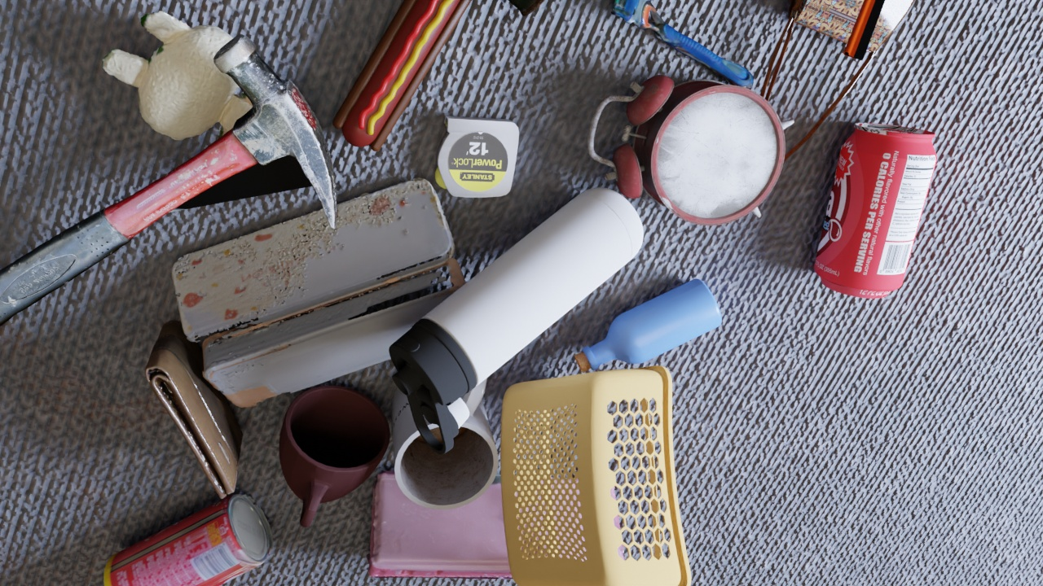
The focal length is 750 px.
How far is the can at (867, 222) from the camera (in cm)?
65.0
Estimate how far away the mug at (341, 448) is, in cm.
62.7
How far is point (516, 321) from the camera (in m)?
0.55
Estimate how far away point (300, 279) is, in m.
0.56
